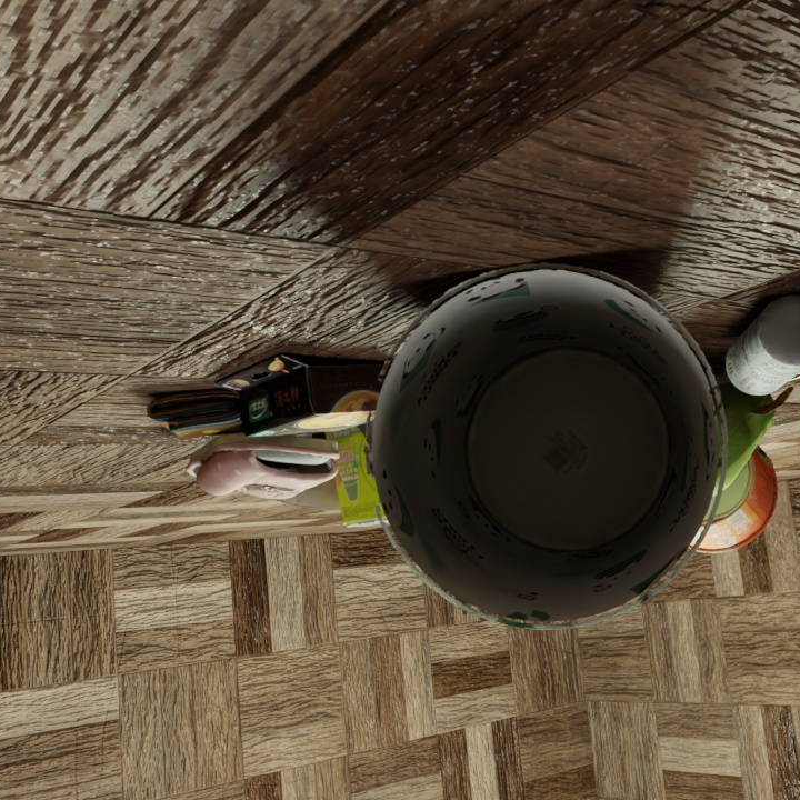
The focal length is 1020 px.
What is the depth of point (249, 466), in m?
1.011
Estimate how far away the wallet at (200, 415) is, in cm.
95.5
